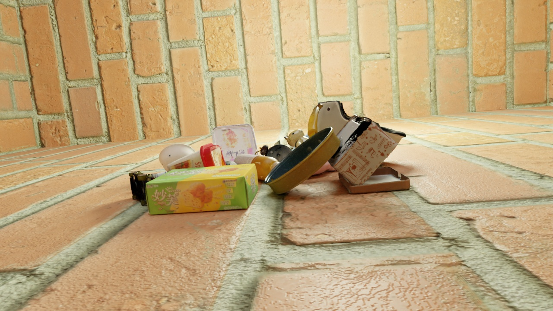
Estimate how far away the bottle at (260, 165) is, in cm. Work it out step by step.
Edge pixels: (237, 155), (266, 176)
Physical span ≈ 9.7 cm
Span in pixels = √((266 − 237)² + (176 − 155)²) = 36 px
Focal length ≈ 400 px
Depth = focal length × physical span / span in pixels = 400 × 9.7 / 36 = 107.8 cm
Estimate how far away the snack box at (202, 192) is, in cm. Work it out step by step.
Edge pixels: (145, 193), (258, 185)
Physical span ≈ 24.7 cm
Span in pixels = √((258 − 145)² + (193 − 185)²) = 113 px
Depth = focal length × physical span / span in pixels = 400 × 24.7 / 113 = 87.4 cm
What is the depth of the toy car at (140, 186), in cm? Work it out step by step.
Edge pixels: (142, 171), (142, 205)
Physical span ≈ 8.1 cm
Span in pixels = 205 − 171 = 34 px
Depth = focal length × physical span / span in pixels = 400 × 8.1 / 34 = 95.3 cm
